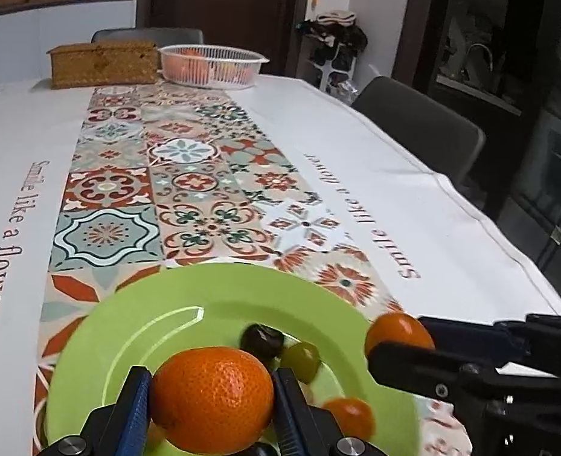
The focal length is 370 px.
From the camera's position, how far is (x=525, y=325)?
142mm

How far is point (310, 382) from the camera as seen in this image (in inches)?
8.26

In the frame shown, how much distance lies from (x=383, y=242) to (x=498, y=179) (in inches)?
49.50

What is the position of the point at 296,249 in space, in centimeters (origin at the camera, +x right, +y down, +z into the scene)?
(1.5, 2.0, 34.9)

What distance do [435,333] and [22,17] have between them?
1.904m

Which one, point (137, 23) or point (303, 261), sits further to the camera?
point (137, 23)

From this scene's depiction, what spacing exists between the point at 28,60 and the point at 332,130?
5.004 ft

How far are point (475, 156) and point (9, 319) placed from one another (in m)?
0.701

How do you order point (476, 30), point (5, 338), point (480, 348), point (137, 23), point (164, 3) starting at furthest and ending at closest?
point (476, 30)
point (164, 3)
point (137, 23)
point (5, 338)
point (480, 348)

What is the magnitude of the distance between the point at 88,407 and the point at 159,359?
0.188 feet

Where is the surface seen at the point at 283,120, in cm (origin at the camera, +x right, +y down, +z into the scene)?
(1.1, -20.3, 68.4)

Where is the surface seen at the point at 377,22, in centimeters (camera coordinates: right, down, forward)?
(58.8, -116.5, 182.6)

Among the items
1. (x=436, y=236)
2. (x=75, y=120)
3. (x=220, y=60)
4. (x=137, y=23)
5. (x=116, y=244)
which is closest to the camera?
(x=116, y=244)

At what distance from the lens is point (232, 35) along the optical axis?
2.103 m

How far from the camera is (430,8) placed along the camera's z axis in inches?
61.33

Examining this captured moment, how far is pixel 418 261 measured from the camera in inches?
15.08

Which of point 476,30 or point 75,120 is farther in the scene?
point 476,30

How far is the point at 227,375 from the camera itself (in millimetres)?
100

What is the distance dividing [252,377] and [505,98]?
11.044 ft

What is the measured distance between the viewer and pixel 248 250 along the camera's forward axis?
33.3 centimetres

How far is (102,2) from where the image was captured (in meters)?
1.351

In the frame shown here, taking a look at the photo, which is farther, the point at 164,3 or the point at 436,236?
the point at 164,3

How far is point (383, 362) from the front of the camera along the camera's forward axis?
0.137 metres
